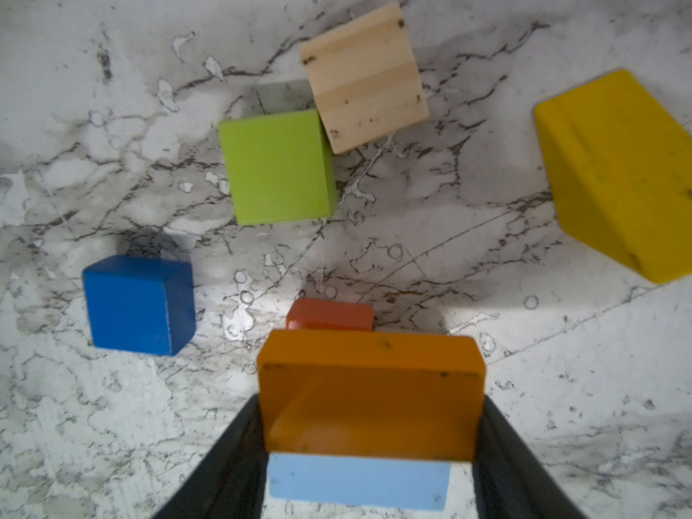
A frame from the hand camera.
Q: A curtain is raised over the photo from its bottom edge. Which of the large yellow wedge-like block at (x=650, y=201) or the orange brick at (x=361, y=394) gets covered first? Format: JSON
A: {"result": "the orange brick"}
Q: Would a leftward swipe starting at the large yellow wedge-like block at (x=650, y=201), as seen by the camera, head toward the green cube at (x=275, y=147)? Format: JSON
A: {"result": "yes"}
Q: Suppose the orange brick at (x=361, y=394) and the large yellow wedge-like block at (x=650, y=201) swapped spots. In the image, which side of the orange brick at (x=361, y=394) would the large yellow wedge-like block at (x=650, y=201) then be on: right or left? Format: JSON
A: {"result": "left"}
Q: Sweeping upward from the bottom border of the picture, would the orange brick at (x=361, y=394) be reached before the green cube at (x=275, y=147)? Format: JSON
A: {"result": "yes"}
